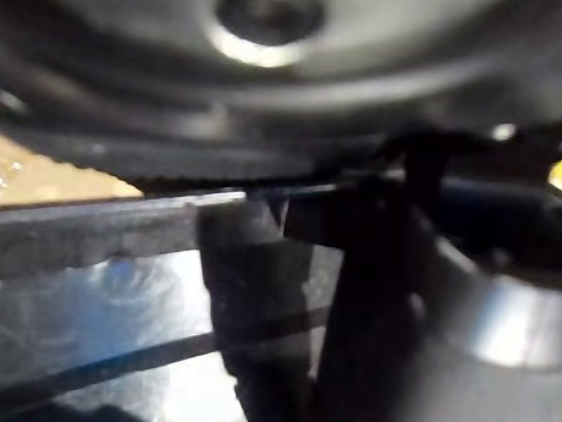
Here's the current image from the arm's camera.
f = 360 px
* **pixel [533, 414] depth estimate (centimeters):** 3.8
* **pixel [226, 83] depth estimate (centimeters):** 5.2
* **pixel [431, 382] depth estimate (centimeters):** 4.1
